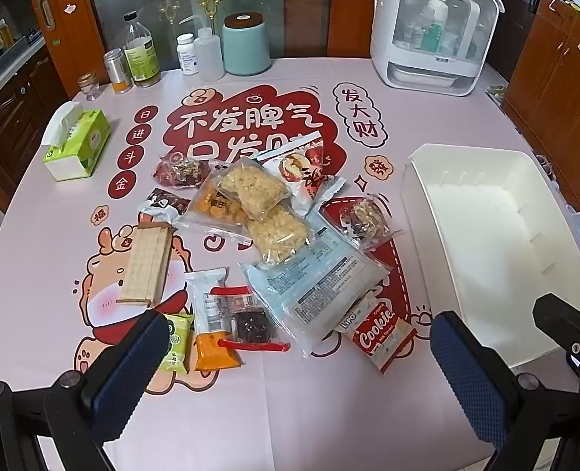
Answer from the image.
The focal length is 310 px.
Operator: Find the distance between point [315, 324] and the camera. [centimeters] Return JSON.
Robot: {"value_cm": 33.2}
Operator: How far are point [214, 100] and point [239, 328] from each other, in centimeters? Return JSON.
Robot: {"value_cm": 48.0}
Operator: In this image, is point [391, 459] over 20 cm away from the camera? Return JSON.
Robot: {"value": true}
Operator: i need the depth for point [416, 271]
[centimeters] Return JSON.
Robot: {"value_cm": 39.2}
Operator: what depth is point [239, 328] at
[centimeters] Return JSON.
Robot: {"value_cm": 33.1}
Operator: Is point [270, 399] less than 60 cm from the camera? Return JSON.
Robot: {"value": true}
